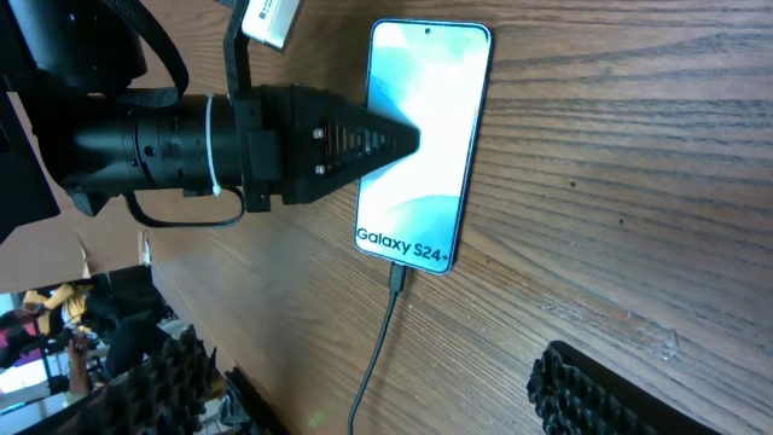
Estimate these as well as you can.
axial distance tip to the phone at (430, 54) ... 19.1 cm
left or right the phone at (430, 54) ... right
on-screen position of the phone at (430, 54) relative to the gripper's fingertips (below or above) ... above
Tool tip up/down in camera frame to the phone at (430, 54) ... up
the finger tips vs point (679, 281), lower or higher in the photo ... lower
